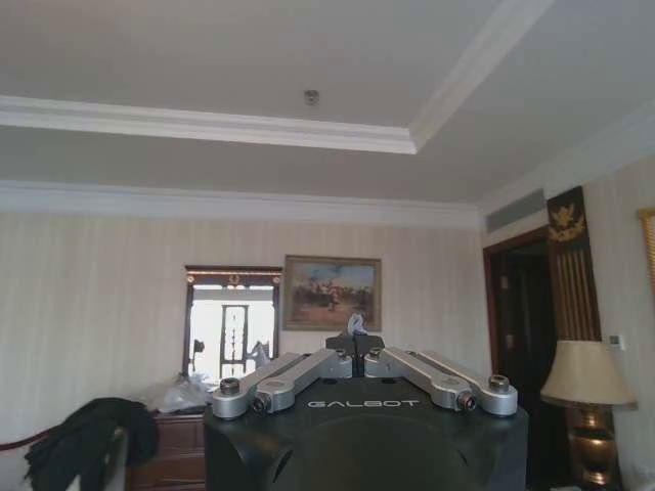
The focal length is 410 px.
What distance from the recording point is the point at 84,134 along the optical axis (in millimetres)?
2329

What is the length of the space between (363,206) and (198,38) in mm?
2081

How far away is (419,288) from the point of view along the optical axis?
3499mm

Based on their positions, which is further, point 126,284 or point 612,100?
point 126,284

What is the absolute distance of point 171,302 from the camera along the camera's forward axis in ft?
10.27

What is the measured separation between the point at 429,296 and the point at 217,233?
6.140 feet

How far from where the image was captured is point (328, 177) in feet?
9.96

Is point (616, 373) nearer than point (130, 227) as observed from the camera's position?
Yes

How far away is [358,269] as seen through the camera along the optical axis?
342.7 centimetres

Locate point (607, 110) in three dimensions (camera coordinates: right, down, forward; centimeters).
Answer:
(147.7, -74.2, 212.6)

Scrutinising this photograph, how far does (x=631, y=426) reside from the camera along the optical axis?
84.32 inches

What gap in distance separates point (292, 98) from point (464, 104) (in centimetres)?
91.2

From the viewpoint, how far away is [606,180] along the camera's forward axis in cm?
234.8

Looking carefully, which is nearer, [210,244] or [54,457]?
[54,457]

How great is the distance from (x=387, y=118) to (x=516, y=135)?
0.77 metres

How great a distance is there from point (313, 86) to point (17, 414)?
2.99 m

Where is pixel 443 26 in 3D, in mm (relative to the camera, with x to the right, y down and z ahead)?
(480, -944, 1684)

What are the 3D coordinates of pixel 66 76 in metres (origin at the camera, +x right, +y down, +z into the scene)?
(-1.317, -0.872, 1.997)

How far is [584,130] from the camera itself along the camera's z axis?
232.7 centimetres

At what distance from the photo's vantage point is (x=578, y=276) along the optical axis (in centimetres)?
251.3

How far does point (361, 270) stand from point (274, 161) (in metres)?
1.23
